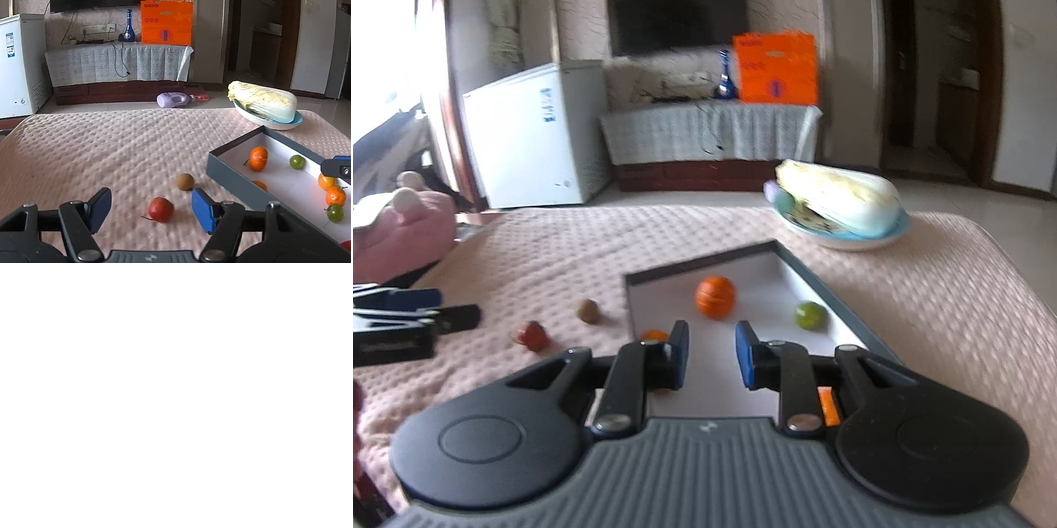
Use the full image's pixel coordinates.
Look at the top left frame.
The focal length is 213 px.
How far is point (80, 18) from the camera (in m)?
1.742
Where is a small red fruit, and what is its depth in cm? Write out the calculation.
Position in the image: (160, 209)
Opposite edges: (148, 206), (173, 214)
Size in the image = sqrt((173 - 148)^2 + (214 - 206)^2) = 26 px
Actual size: about 3.2 cm
Distance = focal length * actual size / size in the image = 213 * 3.2 / 26 = 26.2 cm
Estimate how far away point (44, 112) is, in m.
1.656
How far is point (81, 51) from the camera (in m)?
1.550
